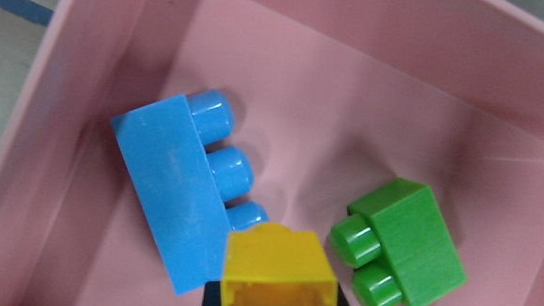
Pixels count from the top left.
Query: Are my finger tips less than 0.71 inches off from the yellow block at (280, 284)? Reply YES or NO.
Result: NO
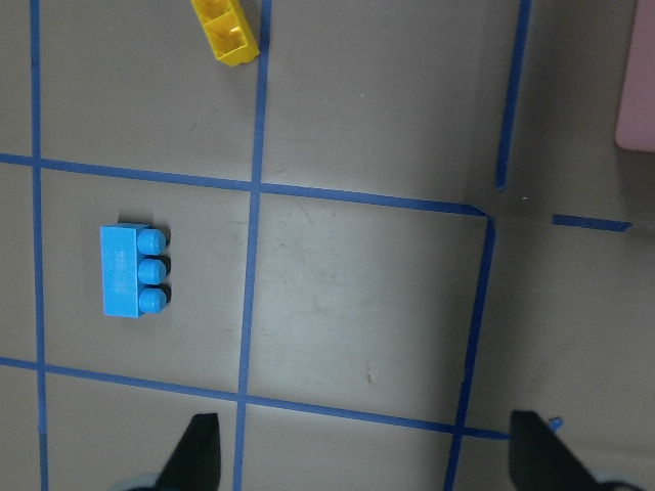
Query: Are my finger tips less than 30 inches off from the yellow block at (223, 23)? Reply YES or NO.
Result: YES
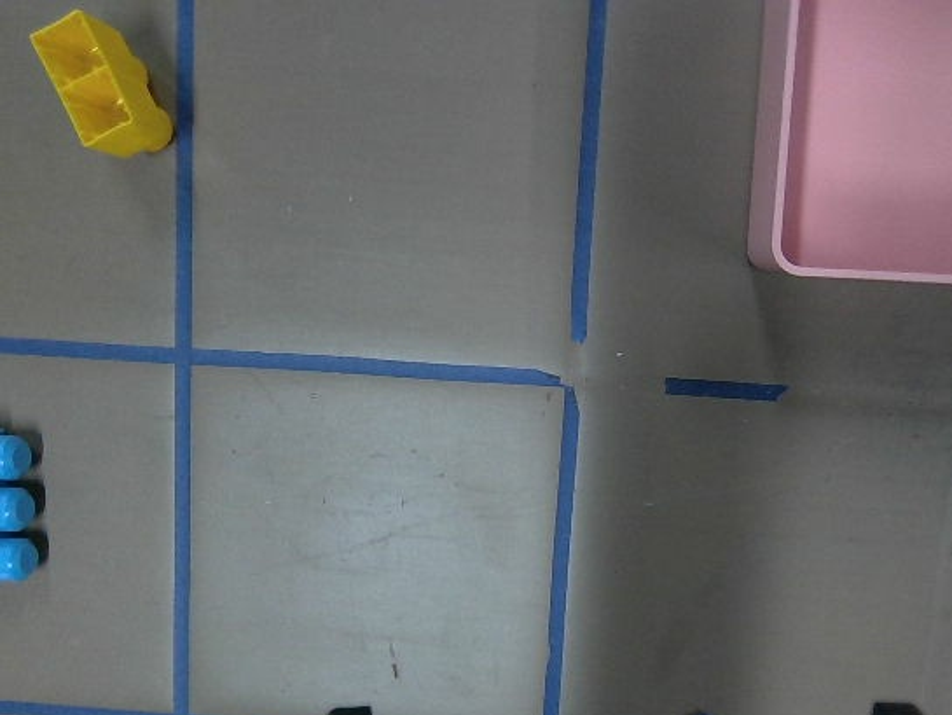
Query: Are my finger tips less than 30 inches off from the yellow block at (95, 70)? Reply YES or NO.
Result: YES
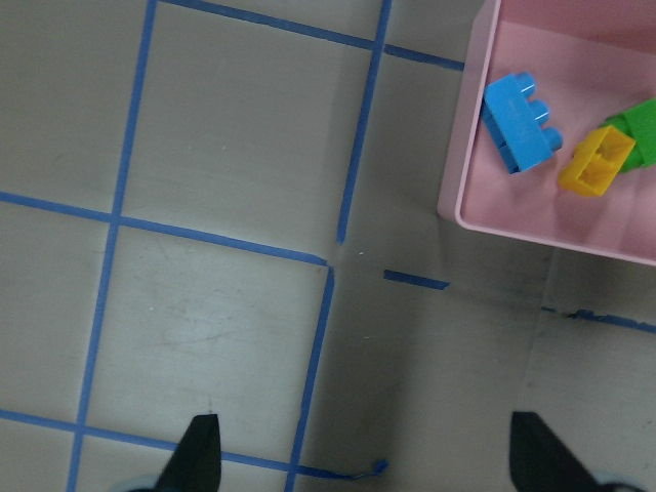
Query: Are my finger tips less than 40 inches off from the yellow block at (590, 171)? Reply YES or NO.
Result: YES
